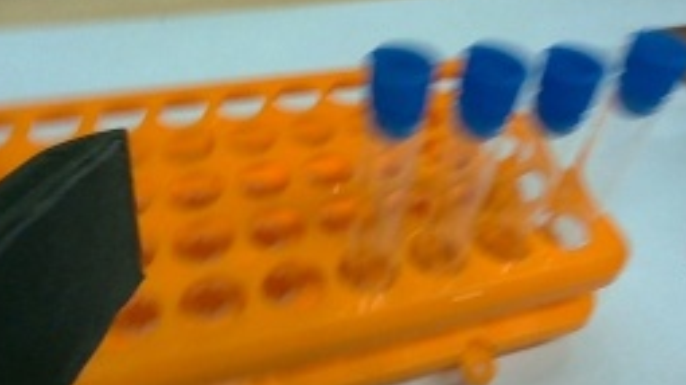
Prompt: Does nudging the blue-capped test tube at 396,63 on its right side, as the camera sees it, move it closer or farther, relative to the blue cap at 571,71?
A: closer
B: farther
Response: B

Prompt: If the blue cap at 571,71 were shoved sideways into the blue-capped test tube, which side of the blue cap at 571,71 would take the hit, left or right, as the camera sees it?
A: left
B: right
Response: A

